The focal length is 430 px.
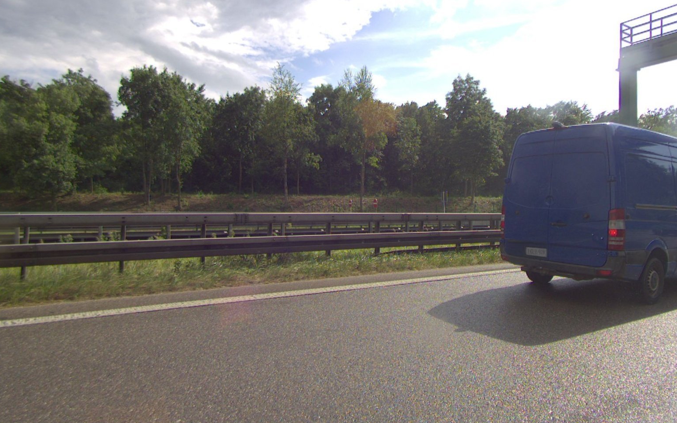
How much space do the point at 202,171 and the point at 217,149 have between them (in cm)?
1433

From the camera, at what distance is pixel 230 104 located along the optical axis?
63.0 meters

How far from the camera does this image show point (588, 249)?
599cm

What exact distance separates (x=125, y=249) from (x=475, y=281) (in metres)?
5.87

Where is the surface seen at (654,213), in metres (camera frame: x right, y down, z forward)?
(4.86, 0.02, 6.78)

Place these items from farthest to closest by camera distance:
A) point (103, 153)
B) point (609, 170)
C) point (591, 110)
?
point (591, 110)
point (103, 153)
point (609, 170)

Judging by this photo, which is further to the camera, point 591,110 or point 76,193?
point 591,110

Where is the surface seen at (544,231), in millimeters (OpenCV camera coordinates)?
(3018, 277, 6424)

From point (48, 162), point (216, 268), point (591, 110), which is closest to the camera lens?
point (216, 268)

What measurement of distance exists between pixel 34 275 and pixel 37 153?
4028cm

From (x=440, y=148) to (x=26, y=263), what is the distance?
69788 millimetres

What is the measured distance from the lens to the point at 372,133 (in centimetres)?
5044

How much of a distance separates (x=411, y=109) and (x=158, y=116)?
45.9 m

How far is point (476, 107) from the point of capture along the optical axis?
208ft

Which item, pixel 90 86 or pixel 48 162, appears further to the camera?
pixel 90 86

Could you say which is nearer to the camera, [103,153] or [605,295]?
[605,295]

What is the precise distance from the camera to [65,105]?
4175 cm

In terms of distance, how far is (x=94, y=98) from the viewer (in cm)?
4952

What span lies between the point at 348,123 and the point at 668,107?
211 feet

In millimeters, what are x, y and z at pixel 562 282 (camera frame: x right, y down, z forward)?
(3191, 964, 6310)

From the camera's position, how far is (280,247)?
26.9 ft

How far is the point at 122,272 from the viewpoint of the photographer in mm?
6891

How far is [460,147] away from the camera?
56.0 m
